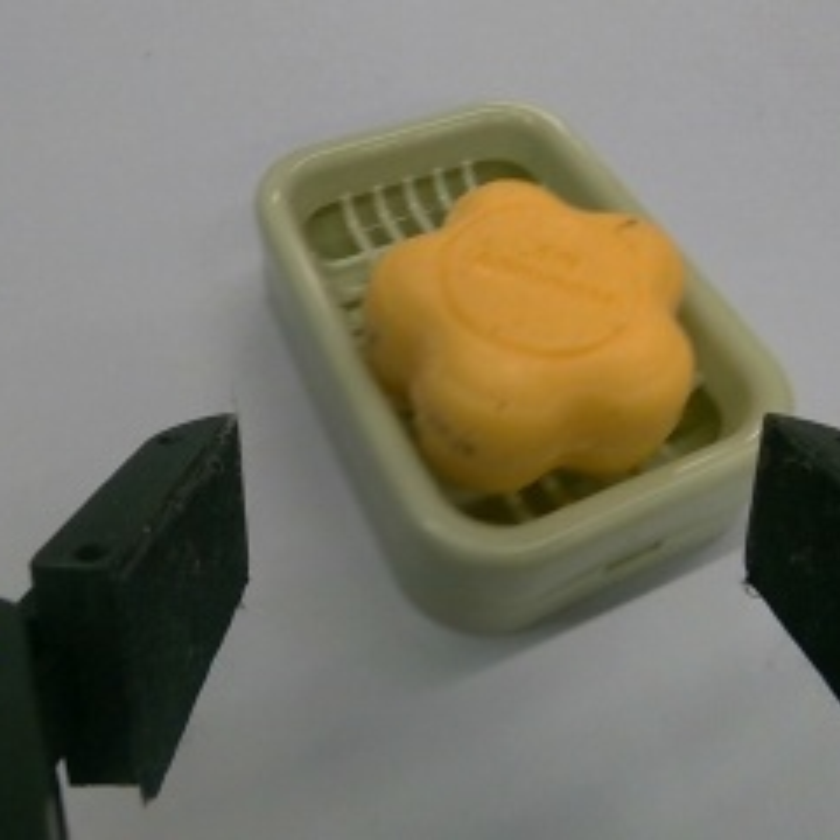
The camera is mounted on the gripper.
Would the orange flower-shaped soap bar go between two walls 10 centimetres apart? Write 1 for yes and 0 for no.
1
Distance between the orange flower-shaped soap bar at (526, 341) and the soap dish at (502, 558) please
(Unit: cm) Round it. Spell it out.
Four centimetres
